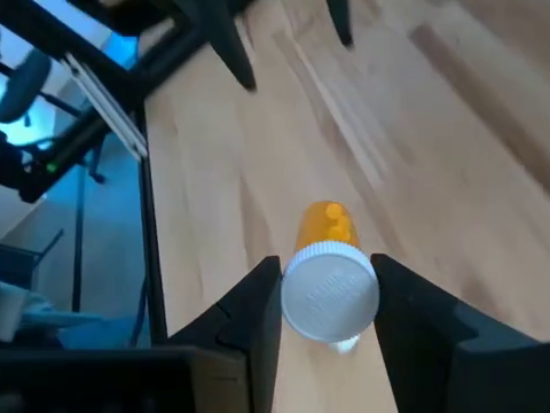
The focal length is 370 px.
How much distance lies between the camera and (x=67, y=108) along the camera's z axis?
2.342m

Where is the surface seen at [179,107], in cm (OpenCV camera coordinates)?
(-12.2, -12.7, 48.2)

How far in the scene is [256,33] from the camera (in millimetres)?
445

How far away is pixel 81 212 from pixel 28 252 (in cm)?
47.3

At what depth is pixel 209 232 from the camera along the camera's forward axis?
0.362 metres

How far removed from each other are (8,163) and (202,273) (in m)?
0.445

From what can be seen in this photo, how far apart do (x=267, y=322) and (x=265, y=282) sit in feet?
0.037

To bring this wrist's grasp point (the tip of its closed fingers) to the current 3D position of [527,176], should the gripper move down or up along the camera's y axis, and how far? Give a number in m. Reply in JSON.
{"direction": "up", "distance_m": 0.037}

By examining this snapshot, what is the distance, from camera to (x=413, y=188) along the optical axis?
0.256 metres

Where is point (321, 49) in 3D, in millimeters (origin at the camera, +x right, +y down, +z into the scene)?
(47, -156, 367)

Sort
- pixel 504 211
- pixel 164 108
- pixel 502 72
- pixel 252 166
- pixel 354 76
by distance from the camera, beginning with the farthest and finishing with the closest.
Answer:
pixel 164 108 → pixel 252 166 → pixel 354 76 → pixel 502 72 → pixel 504 211

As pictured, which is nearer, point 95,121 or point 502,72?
point 502,72

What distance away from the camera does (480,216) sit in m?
0.223

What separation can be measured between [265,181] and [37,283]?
2.439 m

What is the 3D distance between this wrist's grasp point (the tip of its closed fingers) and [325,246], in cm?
1.9

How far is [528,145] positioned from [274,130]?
215mm

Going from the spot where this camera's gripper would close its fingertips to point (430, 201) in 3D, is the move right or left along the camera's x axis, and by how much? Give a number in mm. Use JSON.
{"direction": "right", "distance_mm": 89}

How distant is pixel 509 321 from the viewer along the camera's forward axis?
0.195m

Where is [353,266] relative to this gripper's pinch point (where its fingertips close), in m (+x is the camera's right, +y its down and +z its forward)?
(0.003, -0.004, -0.020)

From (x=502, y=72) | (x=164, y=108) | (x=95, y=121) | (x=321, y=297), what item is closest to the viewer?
(x=321, y=297)

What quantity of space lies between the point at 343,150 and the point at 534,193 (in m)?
0.140

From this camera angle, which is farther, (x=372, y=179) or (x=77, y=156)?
(x=77, y=156)

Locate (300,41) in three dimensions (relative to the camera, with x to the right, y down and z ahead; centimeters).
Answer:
(2.8, -17.4, 39.0)

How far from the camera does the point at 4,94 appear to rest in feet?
7.007

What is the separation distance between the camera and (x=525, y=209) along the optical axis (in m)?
0.210

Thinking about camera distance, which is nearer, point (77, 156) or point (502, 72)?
point (502, 72)

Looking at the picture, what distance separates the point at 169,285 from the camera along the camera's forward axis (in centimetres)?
36.7
